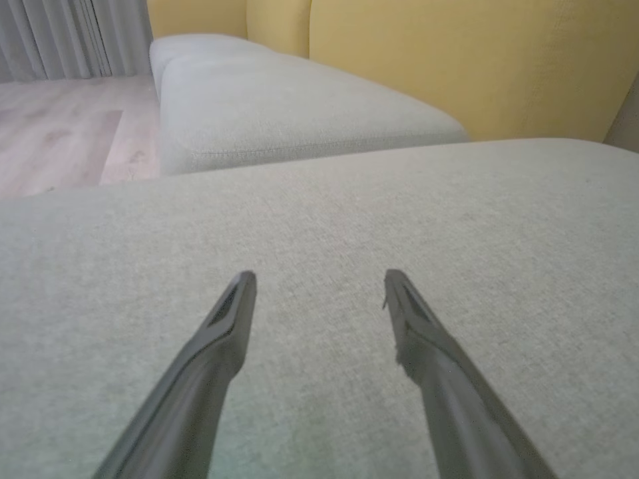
Please tell me whether point <103, 221> or point <457, 279> is farther from the camera.
Answer:
Of point <103, 221> and point <457, 279>, the more remote from the camera is point <103, 221>.
In the actual world, point <246, 142> is how far from point <437, 34>? Use centimeters. No need to be exact.
Answer:
The direct distance between point <246, 142> and point <437, 34> works out to 56 cm.
Tell me the distance from the viewpoint to point <518, 335>. Use centimeters. No need to be exact.
Answer:
Point <518, 335> has a depth from the camera of 14 cm.
For this image, is the camera closer to point <246, 142> or not, when compared with point <498, 68>?
Answer:
Yes.
Give me the depth of point <140, 301>. Use centimeters. No need to be exact.
Answer:
From where the picture was taken, point <140, 301> is about 15 cm away.
what is distance between point <140, 301> and point <498, 68>
Use centimeters. No need to be exact.
Answer:
Taking depth into account, point <140, 301> and point <498, 68> are 73 cm apart.
Given 100 cm, is point <437, 34> nearer the camera than that?
Answer:
Yes.
In the actual world, point <457, 279> is how far from point <103, 221>? Use centimeters. No need to be exact.
Answer:
The distance from point <457, 279> to point <103, 221> is 22 cm.
